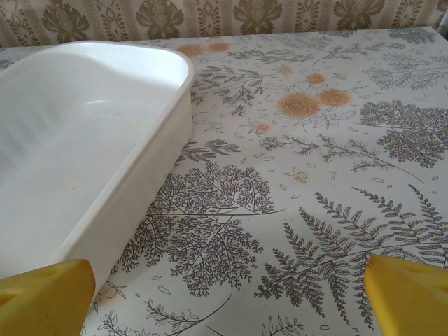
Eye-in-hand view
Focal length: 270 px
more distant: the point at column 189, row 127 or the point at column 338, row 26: point at column 338, row 26
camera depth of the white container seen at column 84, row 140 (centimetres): 25.4
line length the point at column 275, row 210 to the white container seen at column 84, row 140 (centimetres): 18.6
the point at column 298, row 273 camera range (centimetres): 17.0
